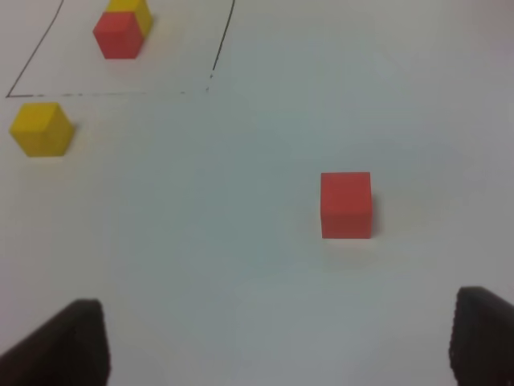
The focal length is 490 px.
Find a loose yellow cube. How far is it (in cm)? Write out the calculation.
Pixel: (42, 128)
Opposite edges: (42, 102), (42, 156)
Size in pixels = 156 - 102 = 54 px
True size ≈ 5.5 cm
Distance = focal length × true size / size in pixels = 490 × 5.5 / 54 = 49.9 cm
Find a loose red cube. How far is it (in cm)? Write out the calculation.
Pixel: (347, 206)
Opposite edges: (346, 172), (346, 238)
Size in pixels = 238 - 172 = 66 px
True size ≈ 5.4 cm
Distance = focal length × true size / size in pixels = 490 × 5.4 / 66 = 40.1 cm
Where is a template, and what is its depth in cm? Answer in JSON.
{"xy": [170, 58], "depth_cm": 59.7}
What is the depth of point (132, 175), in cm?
48.1
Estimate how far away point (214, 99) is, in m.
0.540
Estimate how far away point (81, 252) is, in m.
0.430
